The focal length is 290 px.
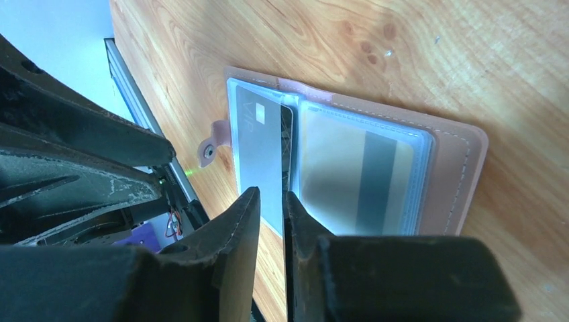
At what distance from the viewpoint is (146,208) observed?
1.276 feet

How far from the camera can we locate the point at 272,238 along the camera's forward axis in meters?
0.22

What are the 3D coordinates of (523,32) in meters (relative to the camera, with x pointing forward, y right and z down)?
(0.072, 0.061, -0.032)

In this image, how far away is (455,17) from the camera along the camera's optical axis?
3.25 inches

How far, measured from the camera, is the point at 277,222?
18.2 centimetres

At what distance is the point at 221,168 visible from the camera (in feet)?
0.85

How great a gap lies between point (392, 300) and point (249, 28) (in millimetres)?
163

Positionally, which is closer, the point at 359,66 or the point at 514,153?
the point at 514,153

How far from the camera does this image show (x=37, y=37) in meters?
0.46

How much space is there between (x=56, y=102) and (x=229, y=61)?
0.10m

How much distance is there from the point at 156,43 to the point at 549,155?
33.0 cm

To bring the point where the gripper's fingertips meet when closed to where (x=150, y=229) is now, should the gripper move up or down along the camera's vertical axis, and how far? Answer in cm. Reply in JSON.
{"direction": "down", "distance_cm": 16.0}

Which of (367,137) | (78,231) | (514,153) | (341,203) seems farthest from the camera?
(78,231)

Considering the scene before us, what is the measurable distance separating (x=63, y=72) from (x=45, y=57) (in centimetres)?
3.7

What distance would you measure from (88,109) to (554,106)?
0.19 meters

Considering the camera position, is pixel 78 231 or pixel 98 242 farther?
pixel 98 242

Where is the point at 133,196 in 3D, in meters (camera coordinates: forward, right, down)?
(0.145, -0.075, 0.019)

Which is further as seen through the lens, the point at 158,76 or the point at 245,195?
the point at 158,76

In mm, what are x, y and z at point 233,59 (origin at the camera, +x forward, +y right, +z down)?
(187, -32, -65)

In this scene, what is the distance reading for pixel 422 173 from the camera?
0.10 m

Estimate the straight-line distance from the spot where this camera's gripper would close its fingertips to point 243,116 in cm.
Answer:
5.6

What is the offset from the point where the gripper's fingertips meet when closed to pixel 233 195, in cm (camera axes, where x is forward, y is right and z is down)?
(10.7, -3.7, 1.4)

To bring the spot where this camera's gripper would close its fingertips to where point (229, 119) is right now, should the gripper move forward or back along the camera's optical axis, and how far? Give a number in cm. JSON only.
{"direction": "forward", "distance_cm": 4.8}

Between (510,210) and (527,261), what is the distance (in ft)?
0.05

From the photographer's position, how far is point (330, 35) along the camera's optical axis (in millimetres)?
120

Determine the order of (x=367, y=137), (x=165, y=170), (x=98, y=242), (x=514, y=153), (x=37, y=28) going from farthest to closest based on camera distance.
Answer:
1. (x=37, y=28)
2. (x=165, y=170)
3. (x=98, y=242)
4. (x=367, y=137)
5. (x=514, y=153)

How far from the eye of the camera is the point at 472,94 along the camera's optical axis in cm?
8.5
